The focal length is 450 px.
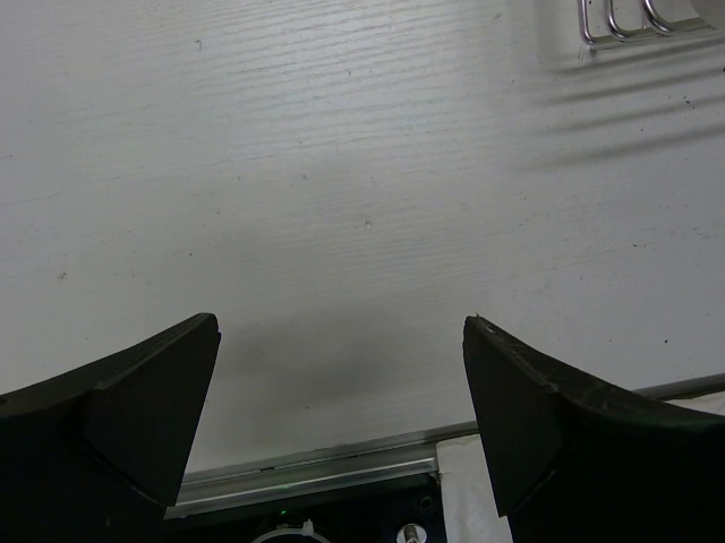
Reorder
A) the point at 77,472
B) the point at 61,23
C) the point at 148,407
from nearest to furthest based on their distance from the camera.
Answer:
the point at 77,472, the point at 148,407, the point at 61,23

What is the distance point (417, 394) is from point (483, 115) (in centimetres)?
16.2

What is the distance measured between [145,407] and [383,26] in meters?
0.208

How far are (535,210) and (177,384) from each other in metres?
0.206

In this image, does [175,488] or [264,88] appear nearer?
[175,488]

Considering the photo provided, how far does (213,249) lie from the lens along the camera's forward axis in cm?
24.2

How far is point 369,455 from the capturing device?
274mm

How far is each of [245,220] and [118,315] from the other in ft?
0.296

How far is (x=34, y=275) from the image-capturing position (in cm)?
24.1

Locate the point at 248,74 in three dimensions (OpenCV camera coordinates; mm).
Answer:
(-53, -103, 224)

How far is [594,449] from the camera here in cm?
6.7

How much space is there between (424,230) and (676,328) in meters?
0.166

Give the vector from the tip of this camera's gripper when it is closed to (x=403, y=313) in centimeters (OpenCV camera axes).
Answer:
(3.4, 0.5, 10.6)

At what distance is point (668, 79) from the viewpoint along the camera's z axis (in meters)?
0.235

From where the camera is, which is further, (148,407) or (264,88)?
(264,88)

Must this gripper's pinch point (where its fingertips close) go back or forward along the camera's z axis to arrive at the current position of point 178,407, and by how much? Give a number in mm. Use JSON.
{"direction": "back", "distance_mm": 31}

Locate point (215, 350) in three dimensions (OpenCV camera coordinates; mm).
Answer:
(-47, 25, 151)

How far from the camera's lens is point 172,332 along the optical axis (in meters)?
0.122

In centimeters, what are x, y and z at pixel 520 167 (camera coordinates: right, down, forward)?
(9.1, -5.9, 24.1)

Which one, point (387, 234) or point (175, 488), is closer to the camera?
point (175, 488)

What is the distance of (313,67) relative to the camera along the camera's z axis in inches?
8.87

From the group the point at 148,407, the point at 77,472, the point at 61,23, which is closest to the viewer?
the point at 77,472

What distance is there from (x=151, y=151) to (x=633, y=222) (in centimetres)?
26.7

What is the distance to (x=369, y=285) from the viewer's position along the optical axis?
251 millimetres

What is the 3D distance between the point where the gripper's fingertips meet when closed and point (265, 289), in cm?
10.9

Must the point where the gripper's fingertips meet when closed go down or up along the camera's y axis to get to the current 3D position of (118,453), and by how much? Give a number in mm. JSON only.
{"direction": "down", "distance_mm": 19}

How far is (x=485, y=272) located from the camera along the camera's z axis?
252 mm
